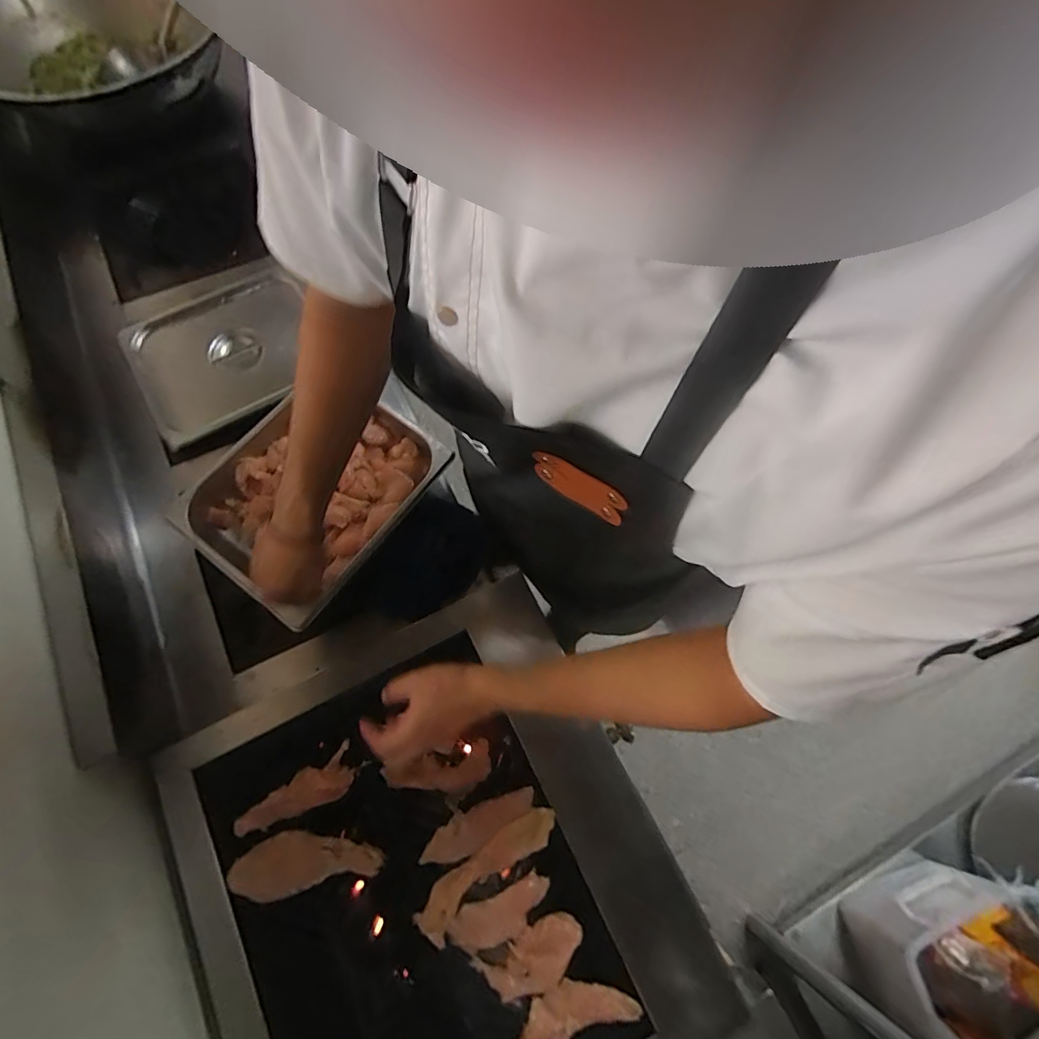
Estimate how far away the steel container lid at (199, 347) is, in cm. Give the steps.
Edge pixels: (129, 366), (301, 291)
Actual size ≈ 31.2 cm
Size in the image = √((301 − 129)² + (366 − 291)²) = 188 px
Focal length ≈ 490 px
Distance from the camera = focal length × actual size ÷ size in the image = 490 × 31.2 ÷ 188 = 81.3 cm
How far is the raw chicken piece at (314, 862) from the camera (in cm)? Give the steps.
Edge pixels: (228, 888), (380, 850)
Actual size ≈ 17.9 cm
Size in the image = √((380 − 228)² + (888 − 850)²) = 157 px
Distance from the camera = focal length × actual size ÷ size in the image = 490 × 17.9 ÷ 157 = 55.9 cm
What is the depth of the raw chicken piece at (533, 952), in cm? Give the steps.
Edge pixels: (489, 984), (582, 929)
Actual size ≈ 11.8 cm
Size in the image = √((582 − 489)² + (984 − 929)²) = 108 px
Distance from the camera = focal length × actual size ÷ size in the image = 490 × 11.8 ÷ 108 = 53.5 cm
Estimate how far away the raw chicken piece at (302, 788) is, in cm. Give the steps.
Edge pixels: (239, 836), (348, 765)
Actual size ≈ 15.5 cm
Size in the image = √((348 − 239)² + (836 − 765)²) = 130 px
Distance from the camera = focal length × actual size ÷ size in the image = 490 × 15.5 ÷ 130 = 58.4 cm
